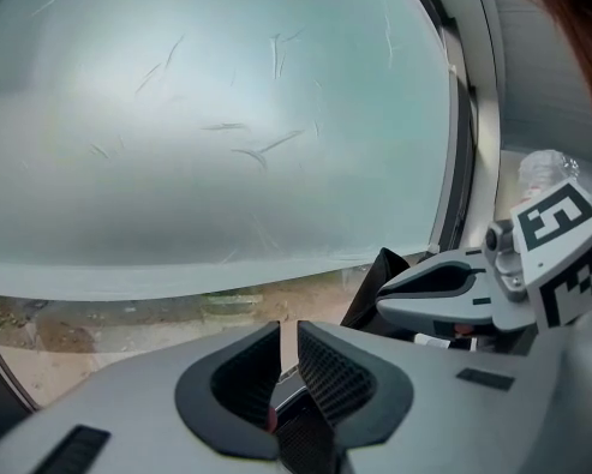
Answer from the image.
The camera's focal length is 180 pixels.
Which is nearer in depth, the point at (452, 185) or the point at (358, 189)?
point at (358, 189)

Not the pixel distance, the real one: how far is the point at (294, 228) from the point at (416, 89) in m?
0.659

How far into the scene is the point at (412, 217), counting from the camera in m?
0.653

